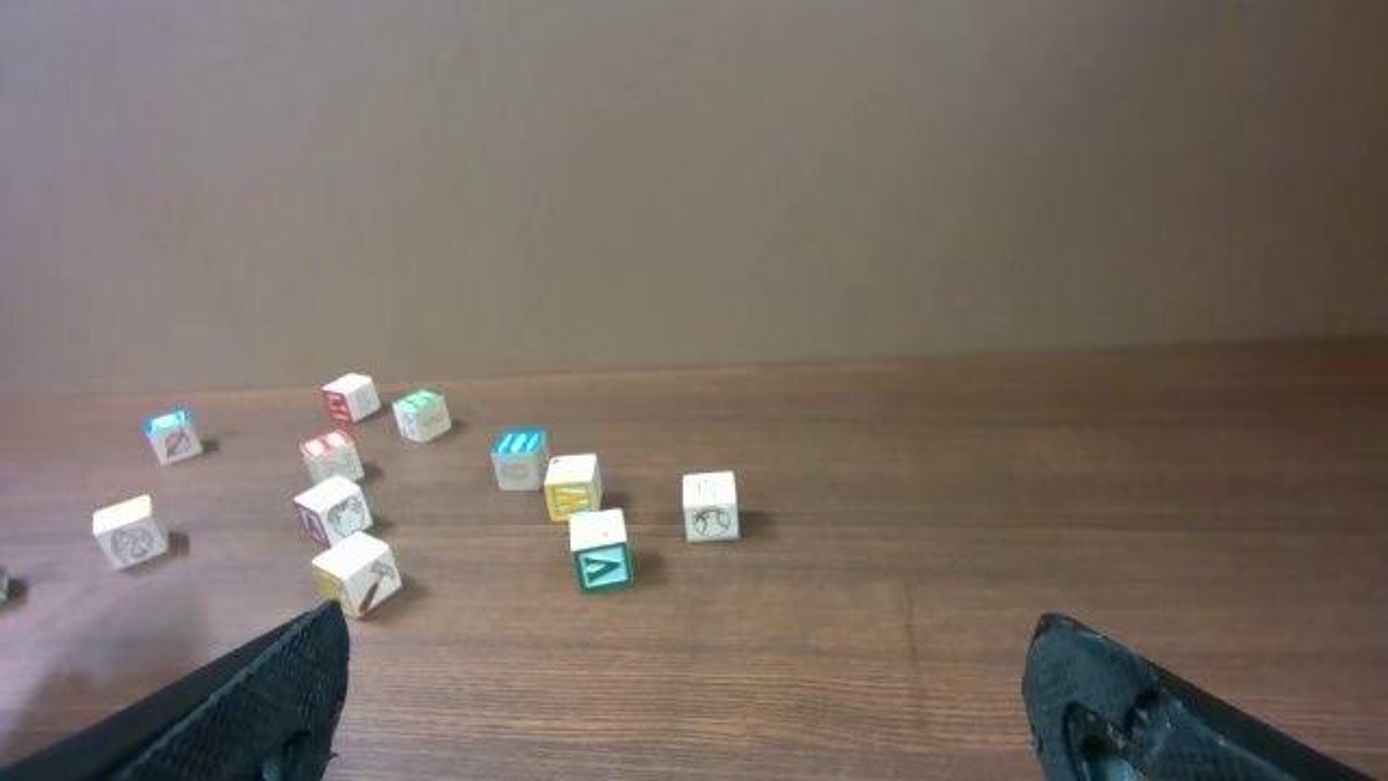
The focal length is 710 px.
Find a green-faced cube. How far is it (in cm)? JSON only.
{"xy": [599, 549], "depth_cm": 36.9}
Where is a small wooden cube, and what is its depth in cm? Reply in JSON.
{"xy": [354, 567], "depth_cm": 36.8}
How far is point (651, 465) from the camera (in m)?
0.488
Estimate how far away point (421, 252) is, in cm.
61.1
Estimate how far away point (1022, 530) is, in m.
0.389
